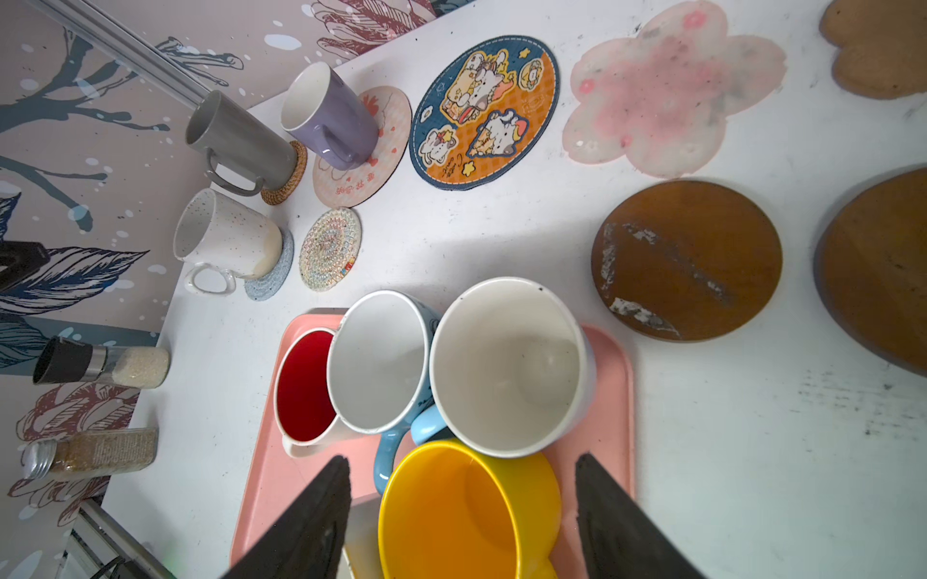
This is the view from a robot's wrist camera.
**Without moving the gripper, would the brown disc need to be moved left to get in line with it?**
Yes

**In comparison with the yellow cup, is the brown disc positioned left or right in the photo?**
right

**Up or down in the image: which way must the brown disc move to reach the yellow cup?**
down

